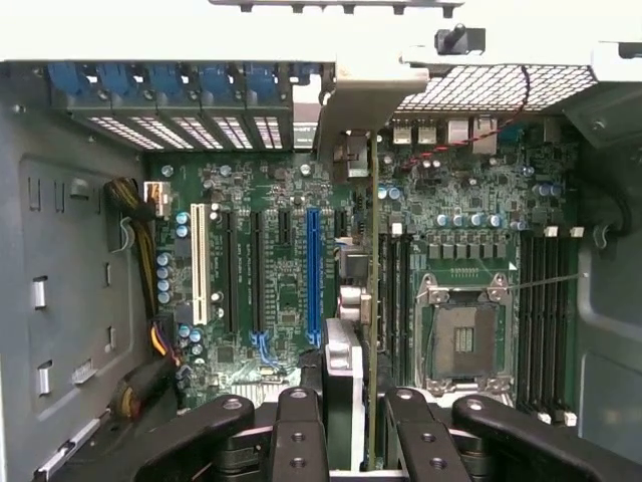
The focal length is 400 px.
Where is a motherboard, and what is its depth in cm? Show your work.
Position in the image: (253, 233)
Edge pixels: (157, 268), (571, 264)
Apparent size = sqrt((571 - 157)^2 + (268 - 264)^2) = 414 px
Physical size ≈ 31.2 cm
Depth = focal length * physical size / apparent size = 400 * 31.2 / 414 = 30.1 cm
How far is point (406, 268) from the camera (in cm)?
29.6
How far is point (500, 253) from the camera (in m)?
0.296
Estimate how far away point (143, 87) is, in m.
0.175
